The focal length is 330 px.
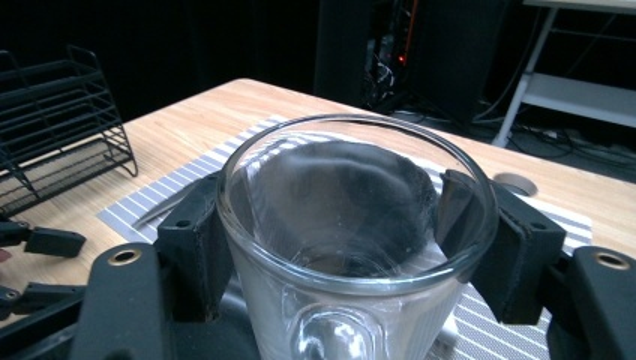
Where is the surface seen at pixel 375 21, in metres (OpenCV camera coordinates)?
(0.304, -0.821, 1.686)

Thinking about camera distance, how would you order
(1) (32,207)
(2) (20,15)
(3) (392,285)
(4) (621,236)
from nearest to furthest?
(3) (392,285), (4) (621,236), (1) (32,207), (2) (20,15)

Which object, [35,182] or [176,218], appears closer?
[176,218]

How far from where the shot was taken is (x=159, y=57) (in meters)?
1.18

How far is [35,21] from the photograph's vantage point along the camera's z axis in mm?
860

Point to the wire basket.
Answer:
(65, 126)

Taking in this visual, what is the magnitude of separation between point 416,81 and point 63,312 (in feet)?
6.88

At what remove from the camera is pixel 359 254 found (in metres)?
0.14

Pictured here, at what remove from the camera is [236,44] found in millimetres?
1443

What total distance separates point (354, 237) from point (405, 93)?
2.01m

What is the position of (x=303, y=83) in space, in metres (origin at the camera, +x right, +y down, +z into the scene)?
(-0.063, -0.452, 1.523)

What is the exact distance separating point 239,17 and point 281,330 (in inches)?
61.19

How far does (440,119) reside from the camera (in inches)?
76.51

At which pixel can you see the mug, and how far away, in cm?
(353, 225), 13.8 cm

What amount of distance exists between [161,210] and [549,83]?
5.716 feet

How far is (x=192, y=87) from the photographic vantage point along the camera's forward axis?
133.9 cm

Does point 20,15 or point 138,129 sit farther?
point 20,15

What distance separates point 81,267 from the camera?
0.30 metres

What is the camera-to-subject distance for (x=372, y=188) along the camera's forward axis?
0.407ft
